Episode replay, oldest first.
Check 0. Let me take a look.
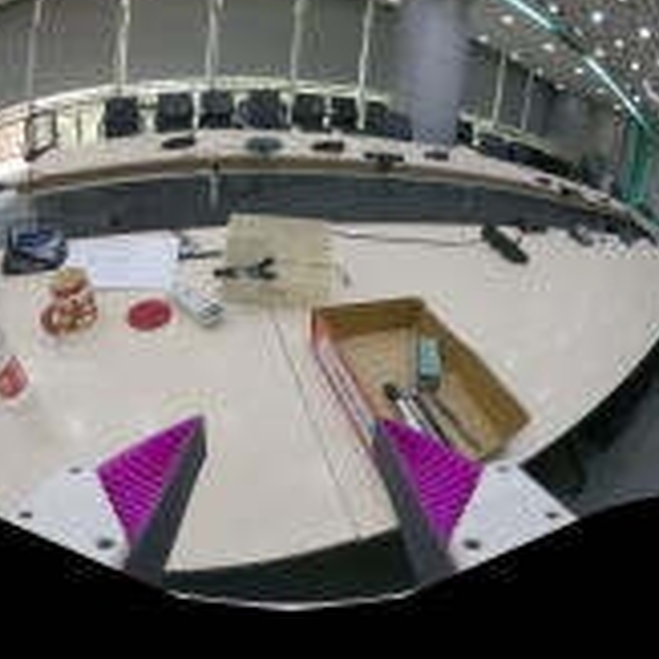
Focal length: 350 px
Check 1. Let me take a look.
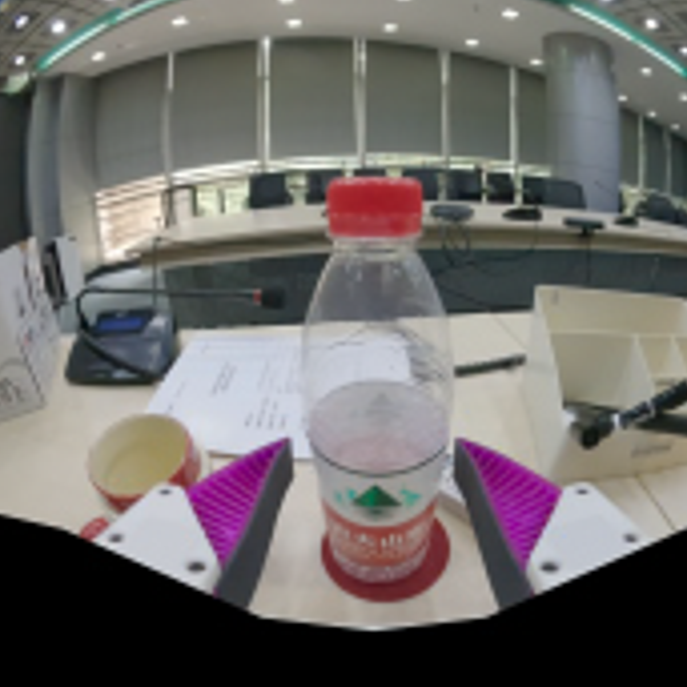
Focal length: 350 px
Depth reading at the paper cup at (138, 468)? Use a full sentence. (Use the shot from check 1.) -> Relative to the camera, the paper cup at (138, 468) sits at a depth of 0.17 meters.
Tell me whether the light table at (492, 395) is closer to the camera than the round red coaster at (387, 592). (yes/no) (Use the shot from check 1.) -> no
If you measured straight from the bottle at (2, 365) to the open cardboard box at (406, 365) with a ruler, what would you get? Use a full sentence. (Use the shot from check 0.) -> The real-world distance between the bottle at (2, 365) and the open cardboard box at (406, 365) is approximately 0.65 meters.
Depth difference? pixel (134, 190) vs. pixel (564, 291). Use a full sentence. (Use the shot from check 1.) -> Subtracting the depth of pixel (564, 291) from that of pixel (134, 190) gives 3.67 meters.
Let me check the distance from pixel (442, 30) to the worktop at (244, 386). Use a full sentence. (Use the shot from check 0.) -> The distance separating pixel (442, 30) and the worktop at (244, 386) is roughly 4.67 meters.
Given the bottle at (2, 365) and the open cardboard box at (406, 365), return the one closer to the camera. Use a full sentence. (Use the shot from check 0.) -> Out of the bottle at (2, 365) and the open cardboard box at (406, 365), closest to the camera is the bottle.
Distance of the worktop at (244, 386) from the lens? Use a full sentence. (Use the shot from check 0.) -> The range from the camera to the worktop at (244, 386) is 0.52 meters.
